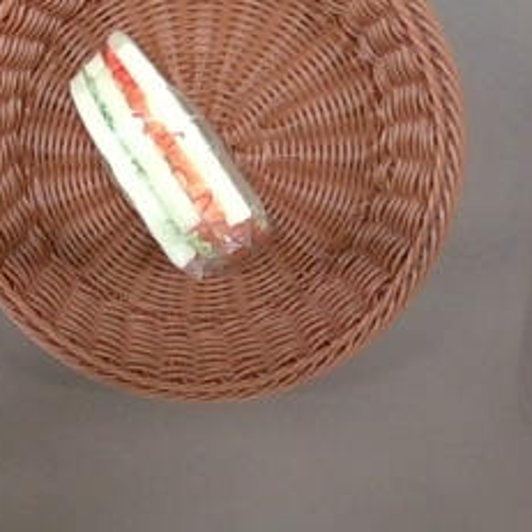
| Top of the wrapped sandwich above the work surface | 13.0 centimeters. |
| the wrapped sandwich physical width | 5.4 centimeters. |
